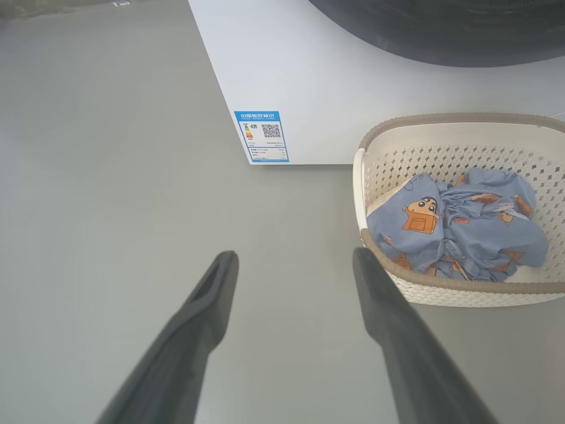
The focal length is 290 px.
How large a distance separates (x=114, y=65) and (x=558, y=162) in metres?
0.955

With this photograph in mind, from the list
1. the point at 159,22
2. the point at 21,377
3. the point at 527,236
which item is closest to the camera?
the point at 527,236

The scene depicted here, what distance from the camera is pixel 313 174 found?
0.497 m

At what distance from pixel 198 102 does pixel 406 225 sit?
50.9 centimetres

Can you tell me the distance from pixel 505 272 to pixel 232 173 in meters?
0.430

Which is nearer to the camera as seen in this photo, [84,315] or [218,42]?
[218,42]

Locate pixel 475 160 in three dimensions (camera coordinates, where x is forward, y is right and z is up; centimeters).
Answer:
(38.3, 26.8, 7.2)

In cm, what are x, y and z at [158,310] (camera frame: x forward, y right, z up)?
(42.3, -17.4, -13.9)

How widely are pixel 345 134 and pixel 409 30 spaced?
174 mm

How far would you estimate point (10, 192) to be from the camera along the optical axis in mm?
587

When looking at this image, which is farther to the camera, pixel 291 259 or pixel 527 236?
pixel 291 259

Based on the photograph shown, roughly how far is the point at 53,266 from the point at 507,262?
0.650 meters

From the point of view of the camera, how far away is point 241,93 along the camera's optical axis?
0.375 metres

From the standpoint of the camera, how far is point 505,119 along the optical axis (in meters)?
0.336

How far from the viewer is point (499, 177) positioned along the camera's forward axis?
1.227ft

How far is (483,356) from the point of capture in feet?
1.067

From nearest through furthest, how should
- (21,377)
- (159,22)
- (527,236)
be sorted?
(527,236) → (21,377) → (159,22)

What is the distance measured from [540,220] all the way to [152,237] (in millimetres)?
571

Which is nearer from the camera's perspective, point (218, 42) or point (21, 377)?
point (218, 42)

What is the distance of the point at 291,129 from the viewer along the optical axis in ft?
1.373

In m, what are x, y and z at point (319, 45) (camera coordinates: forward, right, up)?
(0.303, 0.040, 0.179)

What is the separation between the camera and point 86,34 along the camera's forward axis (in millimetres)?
854

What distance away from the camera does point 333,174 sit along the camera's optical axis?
0.491 metres
